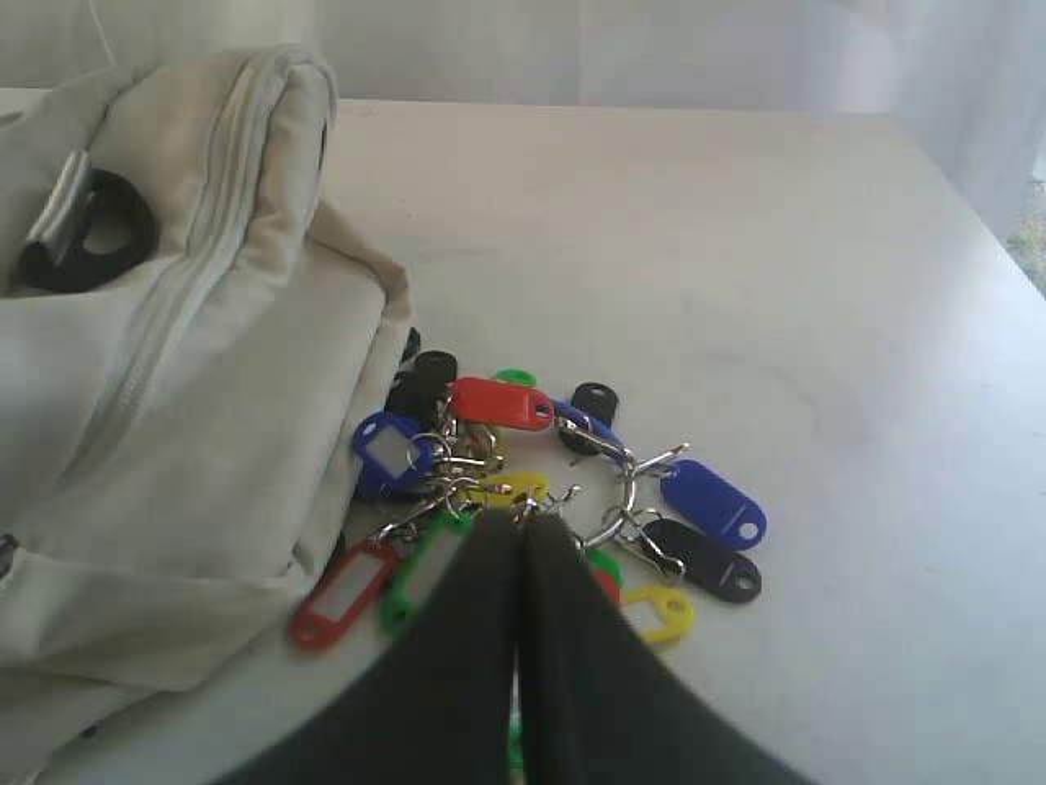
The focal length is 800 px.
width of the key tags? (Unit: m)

0.021

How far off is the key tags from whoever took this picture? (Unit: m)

0.349

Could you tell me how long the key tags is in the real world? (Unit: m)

0.046

